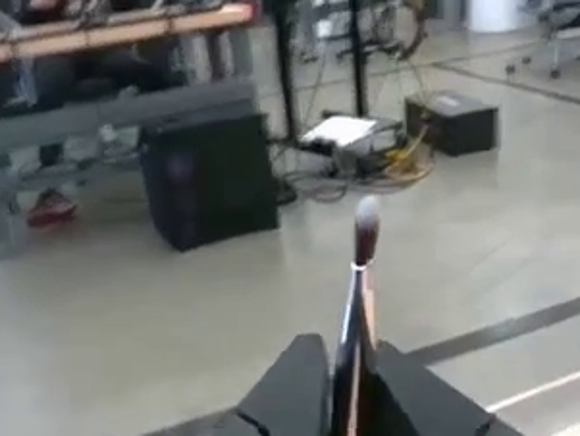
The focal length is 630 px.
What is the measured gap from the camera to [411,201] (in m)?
2.618

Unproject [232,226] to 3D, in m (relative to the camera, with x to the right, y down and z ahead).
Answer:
(-0.226, 0.037, 2.458)

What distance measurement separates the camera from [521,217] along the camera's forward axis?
2361 millimetres

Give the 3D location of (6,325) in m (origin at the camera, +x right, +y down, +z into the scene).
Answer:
(-0.952, 0.361, 2.079)

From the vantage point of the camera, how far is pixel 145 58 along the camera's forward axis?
104.79 inches

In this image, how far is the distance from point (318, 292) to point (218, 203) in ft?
1.973

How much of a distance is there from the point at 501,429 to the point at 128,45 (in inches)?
106.74

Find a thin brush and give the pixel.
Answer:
(351, 338)

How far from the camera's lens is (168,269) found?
2.312 meters

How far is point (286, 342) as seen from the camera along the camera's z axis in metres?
1.788

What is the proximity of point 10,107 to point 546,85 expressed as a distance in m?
3.142

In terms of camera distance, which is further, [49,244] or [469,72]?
[469,72]

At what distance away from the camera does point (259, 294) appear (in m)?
2.065

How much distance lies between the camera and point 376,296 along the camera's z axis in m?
1.974

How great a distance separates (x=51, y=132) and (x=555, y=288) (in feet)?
6.238

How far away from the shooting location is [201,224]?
94.57 inches

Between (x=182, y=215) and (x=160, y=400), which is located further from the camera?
(x=182, y=215)

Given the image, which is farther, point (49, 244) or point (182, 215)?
point (49, 244)
